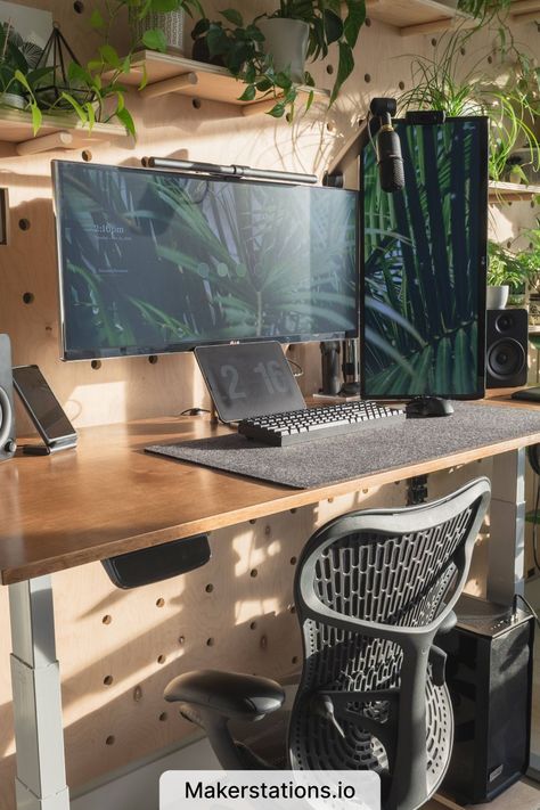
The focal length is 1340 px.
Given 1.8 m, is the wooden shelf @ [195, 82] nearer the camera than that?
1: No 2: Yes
1
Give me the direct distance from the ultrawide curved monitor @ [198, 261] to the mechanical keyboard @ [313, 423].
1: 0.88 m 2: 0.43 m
2
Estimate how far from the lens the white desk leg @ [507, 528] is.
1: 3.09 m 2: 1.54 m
1
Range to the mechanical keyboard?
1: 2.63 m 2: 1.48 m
1
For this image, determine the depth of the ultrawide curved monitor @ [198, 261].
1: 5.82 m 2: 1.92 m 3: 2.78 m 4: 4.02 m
3
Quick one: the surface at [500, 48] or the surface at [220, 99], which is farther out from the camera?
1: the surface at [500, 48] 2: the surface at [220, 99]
1
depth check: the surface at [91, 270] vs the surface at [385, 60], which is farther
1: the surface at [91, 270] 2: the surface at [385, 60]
2
